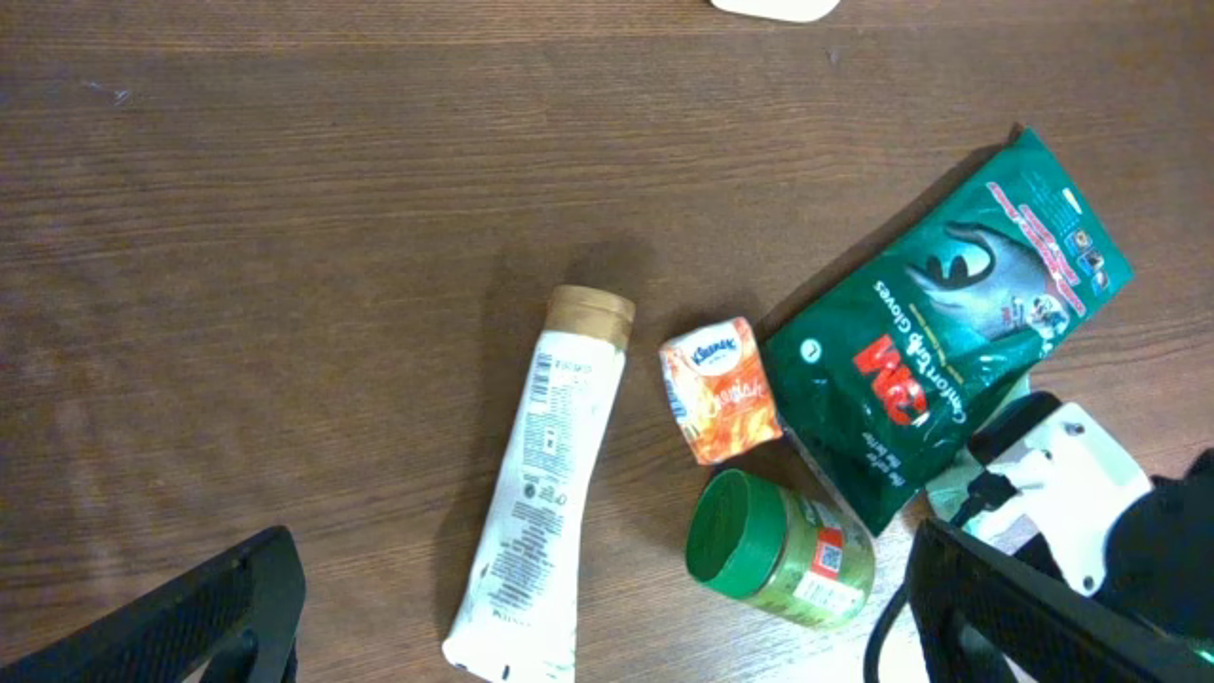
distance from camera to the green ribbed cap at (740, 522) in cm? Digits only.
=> 31.7
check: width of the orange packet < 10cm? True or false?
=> True
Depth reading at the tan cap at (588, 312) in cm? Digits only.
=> 32.2
